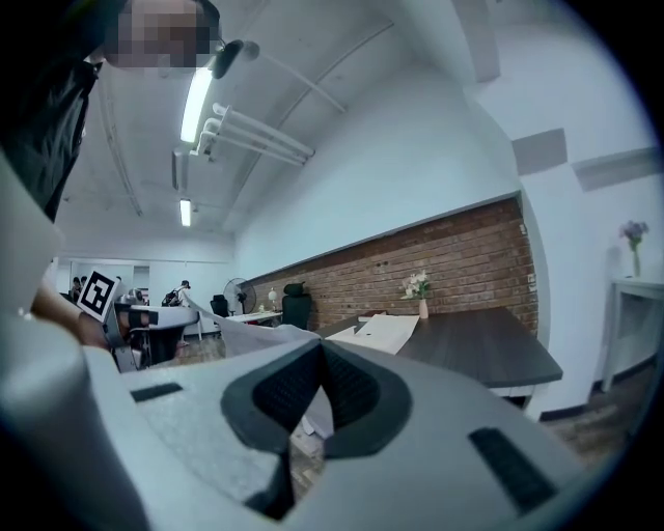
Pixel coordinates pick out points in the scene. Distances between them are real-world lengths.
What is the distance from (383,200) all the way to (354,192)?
0.333 meters

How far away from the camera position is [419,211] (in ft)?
3.209

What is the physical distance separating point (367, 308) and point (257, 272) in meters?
2.446

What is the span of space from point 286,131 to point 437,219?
2.205 m

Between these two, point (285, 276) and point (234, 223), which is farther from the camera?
point (234, 223)

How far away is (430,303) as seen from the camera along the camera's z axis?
40.45 inches

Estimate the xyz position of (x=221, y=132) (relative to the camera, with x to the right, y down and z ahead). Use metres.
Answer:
(-1.301, -1.684, 1.418)

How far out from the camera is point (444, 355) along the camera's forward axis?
0.450 m

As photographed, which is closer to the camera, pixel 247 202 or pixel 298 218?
pixel 298 218

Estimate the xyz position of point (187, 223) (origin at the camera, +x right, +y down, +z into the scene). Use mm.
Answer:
(-3408, -1014, 3109)

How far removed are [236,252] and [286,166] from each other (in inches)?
130.70

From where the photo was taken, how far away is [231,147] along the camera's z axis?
1.953 meters

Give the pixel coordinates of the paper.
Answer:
(241, 337)

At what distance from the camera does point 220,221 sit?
13.098ft

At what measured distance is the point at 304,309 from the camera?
1.843 m

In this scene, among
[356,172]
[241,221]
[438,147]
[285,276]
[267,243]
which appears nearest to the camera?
[438,147]

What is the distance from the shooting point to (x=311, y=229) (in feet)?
6.050

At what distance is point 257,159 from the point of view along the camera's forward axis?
214.2 centimetres
